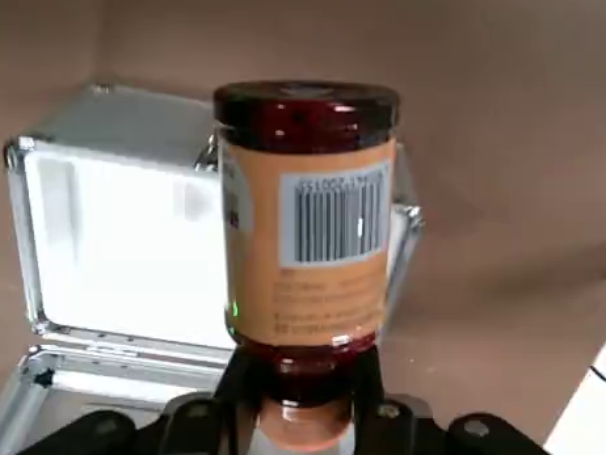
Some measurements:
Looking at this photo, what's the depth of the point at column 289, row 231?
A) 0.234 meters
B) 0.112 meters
B
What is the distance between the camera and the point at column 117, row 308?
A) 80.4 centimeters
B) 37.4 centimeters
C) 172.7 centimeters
B
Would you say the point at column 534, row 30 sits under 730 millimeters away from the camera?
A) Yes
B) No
A
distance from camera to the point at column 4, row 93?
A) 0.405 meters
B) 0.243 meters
A
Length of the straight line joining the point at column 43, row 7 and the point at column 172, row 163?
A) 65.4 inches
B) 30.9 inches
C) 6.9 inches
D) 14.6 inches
C
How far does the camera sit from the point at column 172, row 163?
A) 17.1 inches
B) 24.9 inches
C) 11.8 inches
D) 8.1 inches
C
